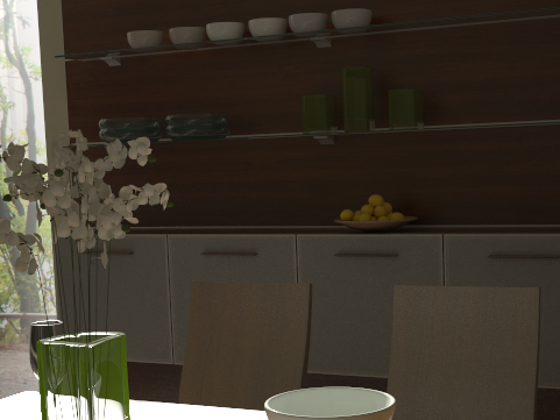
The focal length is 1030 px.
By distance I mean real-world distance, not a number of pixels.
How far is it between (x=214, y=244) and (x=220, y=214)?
39cm

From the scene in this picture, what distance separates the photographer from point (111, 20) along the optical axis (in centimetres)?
492

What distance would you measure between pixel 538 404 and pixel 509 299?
6.10ft

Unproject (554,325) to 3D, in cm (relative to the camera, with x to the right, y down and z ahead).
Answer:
(100, 42, 371)

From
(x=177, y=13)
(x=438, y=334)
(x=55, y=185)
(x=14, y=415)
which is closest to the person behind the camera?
(x=55, y=185)

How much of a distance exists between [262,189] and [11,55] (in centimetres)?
168

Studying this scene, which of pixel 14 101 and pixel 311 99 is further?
pixel 14 101

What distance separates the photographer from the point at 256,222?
15.2ft

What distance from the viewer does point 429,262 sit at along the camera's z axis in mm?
3915

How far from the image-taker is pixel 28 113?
5.38 m

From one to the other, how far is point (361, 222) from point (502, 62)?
843mm

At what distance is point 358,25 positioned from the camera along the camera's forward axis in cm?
416

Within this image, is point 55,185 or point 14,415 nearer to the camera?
point 55,185

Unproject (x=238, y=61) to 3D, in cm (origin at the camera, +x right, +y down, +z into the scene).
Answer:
(-18, -66, 463)

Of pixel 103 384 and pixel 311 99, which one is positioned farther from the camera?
pixel 311 99

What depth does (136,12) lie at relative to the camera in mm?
4852

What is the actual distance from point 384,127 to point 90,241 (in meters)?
2.76

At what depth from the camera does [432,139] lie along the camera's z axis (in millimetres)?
4242

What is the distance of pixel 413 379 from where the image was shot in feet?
8.05

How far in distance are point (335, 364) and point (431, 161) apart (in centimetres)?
92

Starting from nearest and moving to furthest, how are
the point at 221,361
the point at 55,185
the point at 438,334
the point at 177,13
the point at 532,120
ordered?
the point at 55,185
the point at 438,334
the point at 221,361
the point at 532,120
the point at 177,13

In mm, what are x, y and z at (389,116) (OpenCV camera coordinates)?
(433, -366, 4113)

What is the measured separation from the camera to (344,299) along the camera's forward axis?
4.08 meters
